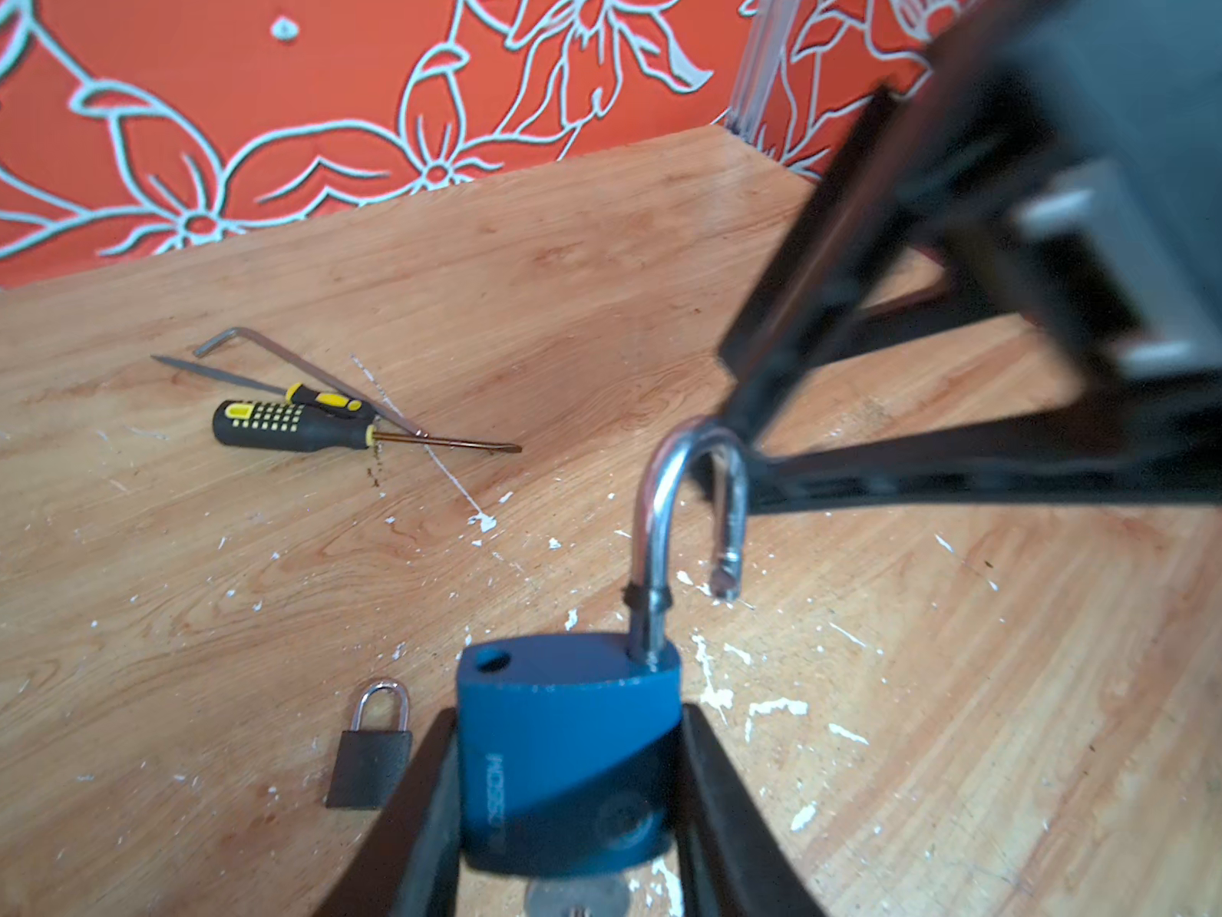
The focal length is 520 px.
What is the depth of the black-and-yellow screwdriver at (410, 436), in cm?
32.1
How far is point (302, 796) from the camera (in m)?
0.232
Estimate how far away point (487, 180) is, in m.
0.570
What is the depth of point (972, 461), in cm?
8.3
